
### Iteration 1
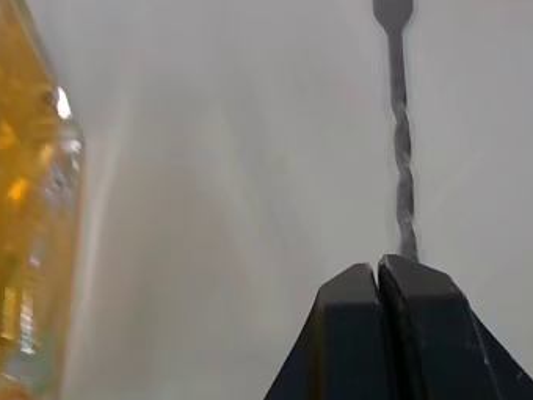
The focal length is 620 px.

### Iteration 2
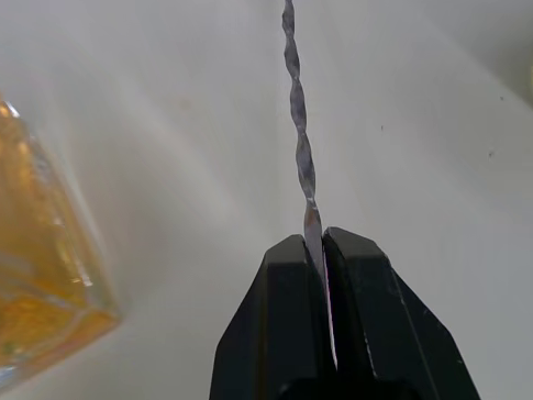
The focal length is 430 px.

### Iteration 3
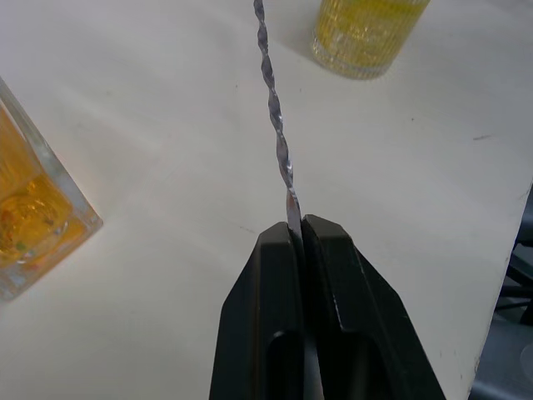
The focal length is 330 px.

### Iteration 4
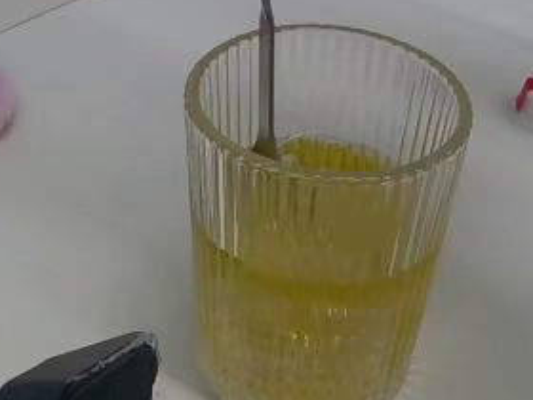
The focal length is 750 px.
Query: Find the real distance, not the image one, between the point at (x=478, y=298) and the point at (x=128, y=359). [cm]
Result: 19.0 cm
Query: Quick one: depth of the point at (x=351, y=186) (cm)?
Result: 16.3 cm
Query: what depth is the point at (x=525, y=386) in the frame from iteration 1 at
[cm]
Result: 6.4 cm
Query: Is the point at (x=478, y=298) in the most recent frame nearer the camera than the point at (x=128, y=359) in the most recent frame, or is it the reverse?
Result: The point at (x=128, y=359) in the most recent frame
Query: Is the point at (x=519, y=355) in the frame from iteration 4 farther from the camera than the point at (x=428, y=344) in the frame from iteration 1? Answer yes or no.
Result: Yes
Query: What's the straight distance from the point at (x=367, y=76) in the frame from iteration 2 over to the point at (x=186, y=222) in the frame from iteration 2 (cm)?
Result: 10.2 cm
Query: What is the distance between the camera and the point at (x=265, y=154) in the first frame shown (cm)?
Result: 19.3 cm
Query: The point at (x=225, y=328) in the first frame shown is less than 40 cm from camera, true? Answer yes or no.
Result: Yes
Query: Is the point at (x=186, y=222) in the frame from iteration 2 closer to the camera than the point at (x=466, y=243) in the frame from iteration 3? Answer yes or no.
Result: Yes
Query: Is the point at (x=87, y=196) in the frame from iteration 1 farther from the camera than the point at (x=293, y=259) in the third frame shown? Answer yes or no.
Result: Yes
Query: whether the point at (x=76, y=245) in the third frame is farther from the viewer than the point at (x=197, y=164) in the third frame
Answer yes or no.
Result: No
